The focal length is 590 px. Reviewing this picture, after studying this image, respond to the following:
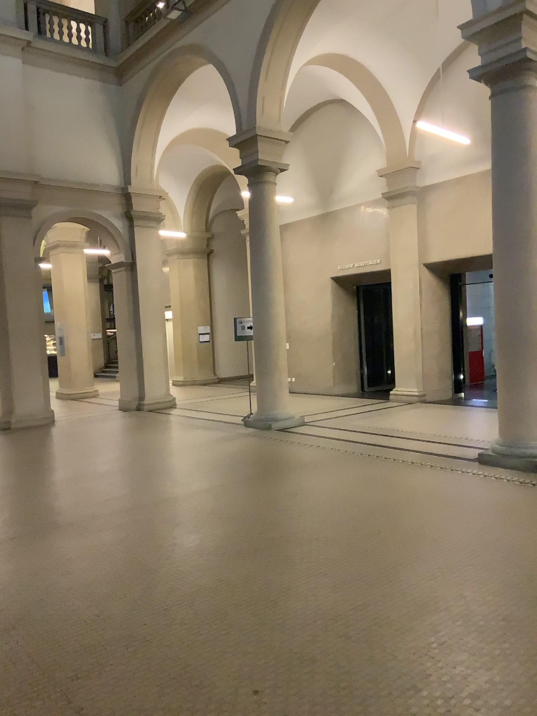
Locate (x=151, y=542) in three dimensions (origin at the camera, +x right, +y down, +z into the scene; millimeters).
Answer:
(-861, 1425, 4391)

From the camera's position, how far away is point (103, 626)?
3189mm

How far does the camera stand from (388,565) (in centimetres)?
381

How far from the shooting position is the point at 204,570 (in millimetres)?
3865

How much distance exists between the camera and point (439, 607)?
10.6 feet

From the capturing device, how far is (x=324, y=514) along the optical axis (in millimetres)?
4828

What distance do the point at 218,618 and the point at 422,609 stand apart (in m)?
1.11

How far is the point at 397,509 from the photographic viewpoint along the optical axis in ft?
15.9

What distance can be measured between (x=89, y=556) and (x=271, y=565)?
1.30 m

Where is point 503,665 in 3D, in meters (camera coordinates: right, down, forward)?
(1.07, 1.42, 2.68)

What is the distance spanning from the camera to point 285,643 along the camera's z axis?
9.67ft

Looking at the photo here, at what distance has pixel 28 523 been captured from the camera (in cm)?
487

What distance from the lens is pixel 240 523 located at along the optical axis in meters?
4.75

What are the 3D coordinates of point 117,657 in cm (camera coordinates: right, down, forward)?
(-73, 150, 289)
